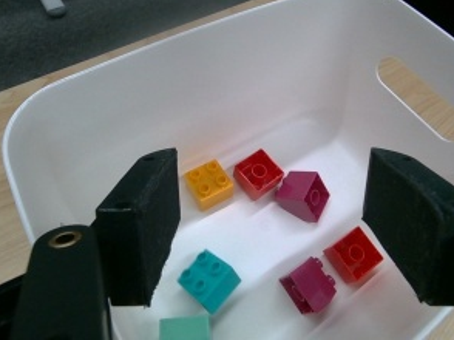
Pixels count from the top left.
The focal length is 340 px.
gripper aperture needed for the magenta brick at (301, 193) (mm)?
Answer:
approx. 43 mm
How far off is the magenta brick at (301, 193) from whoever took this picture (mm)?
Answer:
approx. 276 mm
